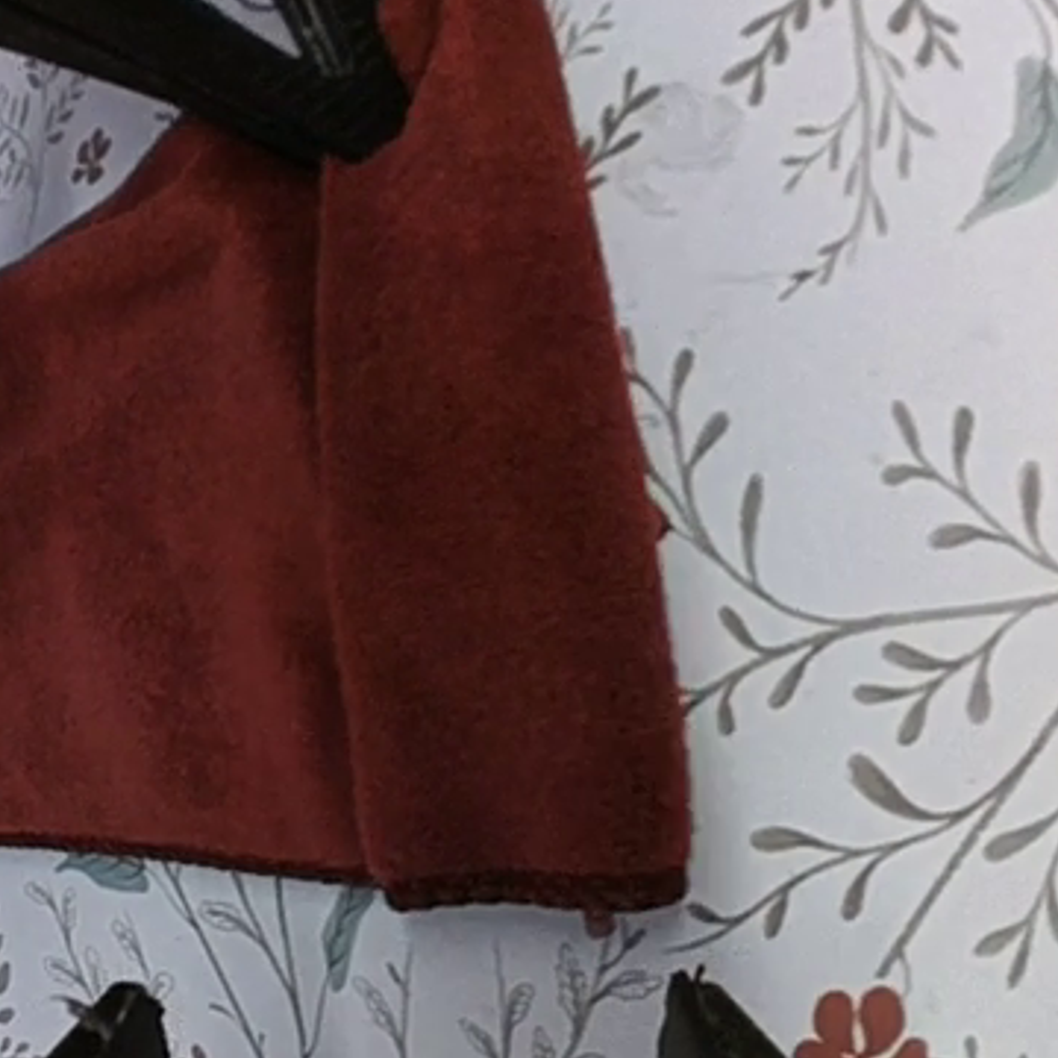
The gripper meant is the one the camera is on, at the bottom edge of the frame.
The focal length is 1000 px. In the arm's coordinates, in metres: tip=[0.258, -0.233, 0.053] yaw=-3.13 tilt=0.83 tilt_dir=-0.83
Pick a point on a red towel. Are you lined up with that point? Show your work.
Red towel: at (239, 542)
Spot straight below the gripper: (629, 923)
Gap right in the image ~ -0.068 m
Gap up in the image ~ 0.060 m
Image right, in the arm's axes = (cos(yaw), sin(yaw)) = (cos(-3.13), sin(-3.13)) = (-1.000, -0.012)
Image up, in the arm's axes = (-sin(yaw), cos(yaw)) = (0.012, -1.000)
Move = gap right * image right + gap up * image up = -0.068 * (-1.000, -0.012) + 0.060 * (0.012, -1.000) = (0.069, -0.059) m
New position = tip + move = (0.258, -0.233) + (0.069, -0.059) = (0.327, -0.292) m
Distance to move = sqrt(0.069**2 + (-0.059)**2) = 0.091 m
Lined up (within 0.02 m)? 0.091 >= 0.02, so no
